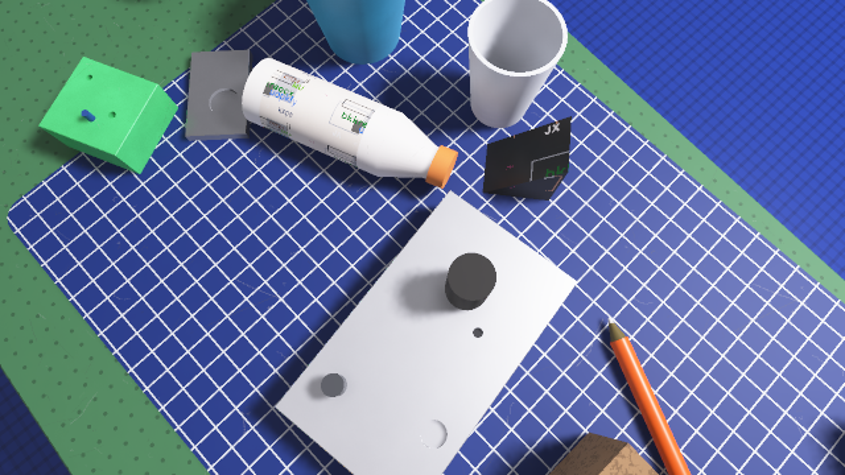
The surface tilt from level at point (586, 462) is 90°.
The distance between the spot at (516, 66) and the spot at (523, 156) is 3.2 in.
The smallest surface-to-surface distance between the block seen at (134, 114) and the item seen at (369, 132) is 2.7 in.
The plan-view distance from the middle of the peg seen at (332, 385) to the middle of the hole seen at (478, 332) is 3.9 in.
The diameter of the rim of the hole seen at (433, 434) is 0.7 in.
